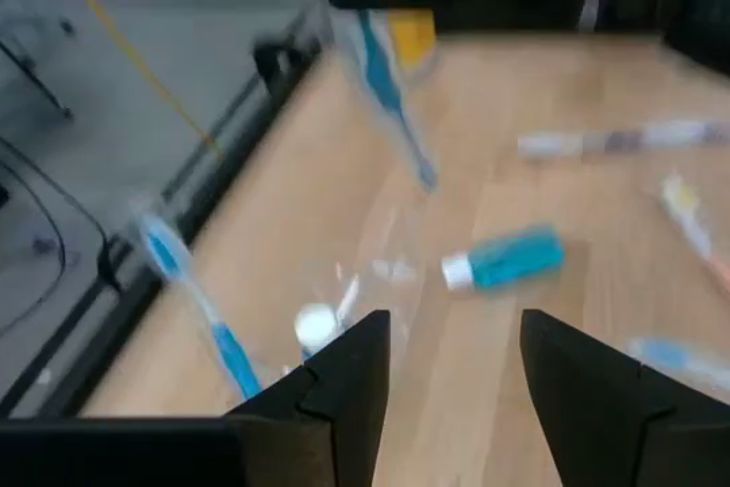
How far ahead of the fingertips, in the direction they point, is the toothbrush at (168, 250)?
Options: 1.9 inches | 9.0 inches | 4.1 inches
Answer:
4.1 inches
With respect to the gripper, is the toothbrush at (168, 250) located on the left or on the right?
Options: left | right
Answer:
left
